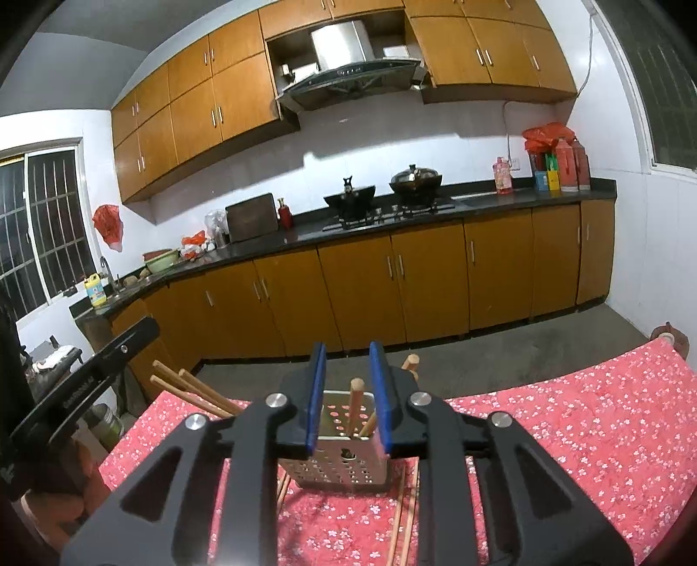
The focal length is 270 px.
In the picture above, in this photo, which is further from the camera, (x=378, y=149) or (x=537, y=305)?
(x=378, y=149)

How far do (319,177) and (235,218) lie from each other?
2.336ft

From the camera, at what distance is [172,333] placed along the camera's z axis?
156.3 centimetres

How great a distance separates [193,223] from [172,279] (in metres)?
0.676

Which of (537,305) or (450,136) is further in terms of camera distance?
(450,136)

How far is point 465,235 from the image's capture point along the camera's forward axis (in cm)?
124.6

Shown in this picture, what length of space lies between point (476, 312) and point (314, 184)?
4.451 ft

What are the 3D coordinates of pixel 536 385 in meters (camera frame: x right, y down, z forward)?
(0.323, 0.173, 0.349)

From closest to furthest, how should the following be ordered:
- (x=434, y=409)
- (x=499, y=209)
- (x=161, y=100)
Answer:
(x=434, y=409)
(x=499, y=209)
(x=161, y=100)

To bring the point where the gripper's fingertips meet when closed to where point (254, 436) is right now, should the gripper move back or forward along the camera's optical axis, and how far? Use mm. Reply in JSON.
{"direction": "back", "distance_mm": 67}

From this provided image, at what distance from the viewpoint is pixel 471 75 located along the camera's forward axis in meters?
1.075

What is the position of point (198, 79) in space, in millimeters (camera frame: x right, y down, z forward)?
(-1029, -1418, 1218)

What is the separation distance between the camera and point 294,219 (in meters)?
1.885

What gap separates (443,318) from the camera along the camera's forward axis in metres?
1.439

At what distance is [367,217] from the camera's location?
1.451 meters

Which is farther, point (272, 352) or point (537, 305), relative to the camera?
point (272, 352)

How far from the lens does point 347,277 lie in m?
1.406

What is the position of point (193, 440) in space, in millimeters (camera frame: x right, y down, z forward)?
(-44, 45, 57)

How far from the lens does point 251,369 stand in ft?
5.544

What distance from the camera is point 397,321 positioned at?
1.474m

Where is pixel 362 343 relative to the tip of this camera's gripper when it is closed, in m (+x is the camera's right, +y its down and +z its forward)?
(0.086, 0.315, 1.430)

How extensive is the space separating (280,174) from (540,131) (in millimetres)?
1947

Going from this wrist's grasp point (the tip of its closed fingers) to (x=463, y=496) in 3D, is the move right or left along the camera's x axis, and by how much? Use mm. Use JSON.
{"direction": "right", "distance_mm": 27}

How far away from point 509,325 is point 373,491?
1.543 metres

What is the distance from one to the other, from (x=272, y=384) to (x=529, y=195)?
6.388 ft

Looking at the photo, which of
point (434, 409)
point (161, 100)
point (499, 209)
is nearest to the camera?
point (434, 409)

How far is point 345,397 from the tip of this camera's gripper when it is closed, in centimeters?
16.6
